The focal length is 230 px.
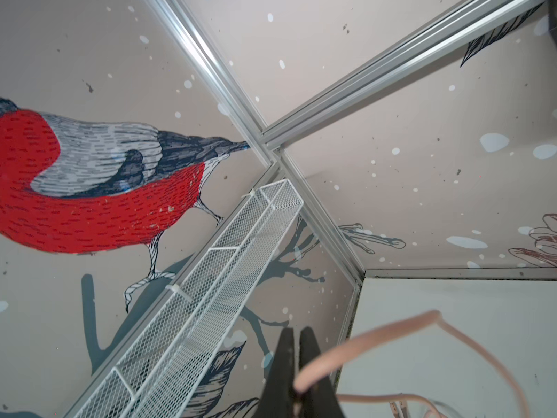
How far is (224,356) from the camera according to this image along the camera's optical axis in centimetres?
39.3

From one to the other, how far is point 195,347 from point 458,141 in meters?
0.456

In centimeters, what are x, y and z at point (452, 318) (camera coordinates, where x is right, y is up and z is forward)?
(31.8, -18.7, 40.9)

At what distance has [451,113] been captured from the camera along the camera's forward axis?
1.064 ft

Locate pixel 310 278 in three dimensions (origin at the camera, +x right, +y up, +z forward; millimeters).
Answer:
(78, -154, 553)

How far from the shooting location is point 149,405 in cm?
25.6

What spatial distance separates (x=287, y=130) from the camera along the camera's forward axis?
43.0cm

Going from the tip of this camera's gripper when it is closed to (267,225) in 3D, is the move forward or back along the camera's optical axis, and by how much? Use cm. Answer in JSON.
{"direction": "forward", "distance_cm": 29.9}

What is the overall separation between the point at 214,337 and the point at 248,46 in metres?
0.417

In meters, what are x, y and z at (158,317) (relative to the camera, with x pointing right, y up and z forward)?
(-0.146, -0.124, 0.303)

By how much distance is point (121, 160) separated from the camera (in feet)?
1.125

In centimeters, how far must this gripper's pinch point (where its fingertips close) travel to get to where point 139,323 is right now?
29.3

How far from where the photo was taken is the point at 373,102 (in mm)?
365

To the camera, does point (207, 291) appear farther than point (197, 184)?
No

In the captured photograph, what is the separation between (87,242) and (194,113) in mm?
246

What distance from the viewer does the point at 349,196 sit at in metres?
0.511

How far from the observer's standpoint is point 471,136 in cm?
33.0

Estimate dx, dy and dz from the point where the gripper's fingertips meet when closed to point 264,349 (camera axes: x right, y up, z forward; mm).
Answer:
(-32, -194, 347)

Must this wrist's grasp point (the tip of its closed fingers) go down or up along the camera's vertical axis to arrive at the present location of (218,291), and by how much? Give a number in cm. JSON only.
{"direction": "down", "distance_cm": 5.7}

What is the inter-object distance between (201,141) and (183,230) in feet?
0.489

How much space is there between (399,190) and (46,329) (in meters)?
0.538

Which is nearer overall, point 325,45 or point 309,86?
point 325,45

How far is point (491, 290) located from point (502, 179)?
0.632ft

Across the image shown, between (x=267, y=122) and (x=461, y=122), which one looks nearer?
(x=461, y=122)

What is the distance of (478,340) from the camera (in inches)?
14.36
